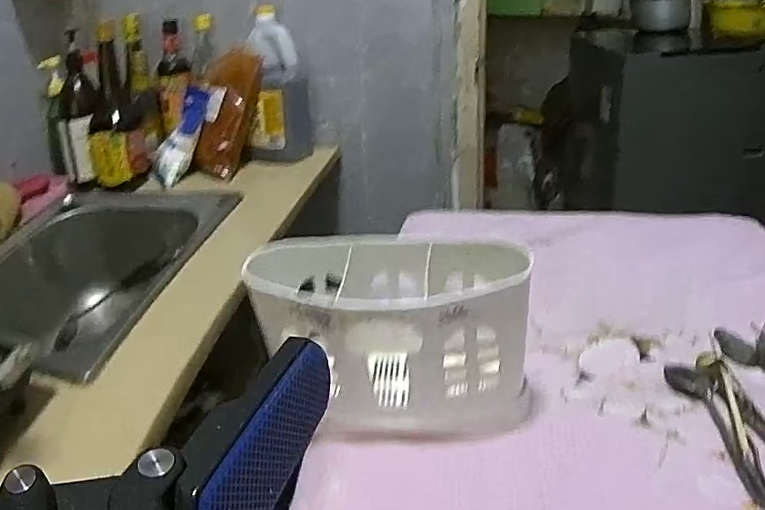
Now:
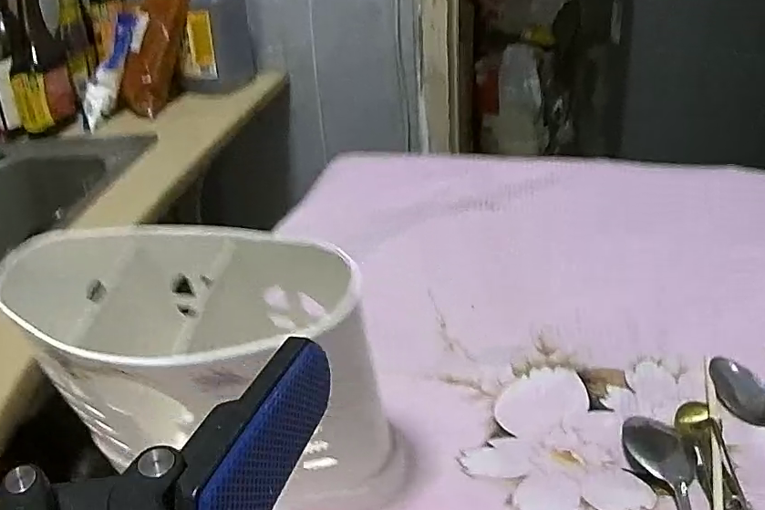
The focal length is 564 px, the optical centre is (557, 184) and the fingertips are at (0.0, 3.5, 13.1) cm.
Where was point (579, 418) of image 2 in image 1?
[634, 364]
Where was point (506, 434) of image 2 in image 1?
[589, 376]
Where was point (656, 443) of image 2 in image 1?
[686, 374]
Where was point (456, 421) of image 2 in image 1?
[555, 372]
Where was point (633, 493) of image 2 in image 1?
[677, 401]
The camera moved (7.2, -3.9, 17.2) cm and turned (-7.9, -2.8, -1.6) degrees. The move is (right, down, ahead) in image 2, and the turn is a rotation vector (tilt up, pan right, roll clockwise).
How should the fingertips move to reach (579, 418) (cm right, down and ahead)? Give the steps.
In image 1: (634, 364)
Lens distortion: small
Without the rotation = (634, 364) rotated by (7.9, 2.8, 1.6) degrees = (655, 285)
Disparity in y = 285 − 418 = -133 px
Pixels from centre = 285 − 184 = 101 px
Depth = (focal length × move down − pixels from centre × move ahead) / disparity = (564 × (-3.9) − 101 × 17.2) / (-133) = (-2199.6 − 1737.2) / (-133) = -3936.8 / (-133) = 29.6 cm
Right of the camera ≈ 1.2 cm
Down from the camera ≈ 13.0 cm
Offset = (right, down, depth) − fingertips = (1.2, 13.0, 29.6) − (0.0, 3.5, 13.1) = (1.2, 9.5, 16.5) cm
Between the fingers? no
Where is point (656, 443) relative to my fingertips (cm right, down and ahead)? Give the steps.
In image 1: (686, 374)
Lens distortion: noticeable, but triangulation still works here
Without the rotation = (686, 374) rotated by (7.9, 2.8, 1.6) degrees = (706, 296)
Disparity in y = 296 − 443 = -147 px
Pixels from centre = 296 − 184 = 112 px
Depth = (focal length × move down − pixels from centre × move ahead) / disparity = (564 × (-3.9) − 112 × 17.2) / (-147) = (-2199.6 − 1926.4) / (-147) = -4126 / (-147) = 28.1 cm
Right of the camera ≈ 5.4 cm
Down from the camera ≈ 14.1 cm
Offset = (right, down, depth) − fingertips = (5.4, 14.1, 28.1) − (0.0, 3.5, 13.1) = (5.4, 10.6, 15.0) cm
Between the fingers? no
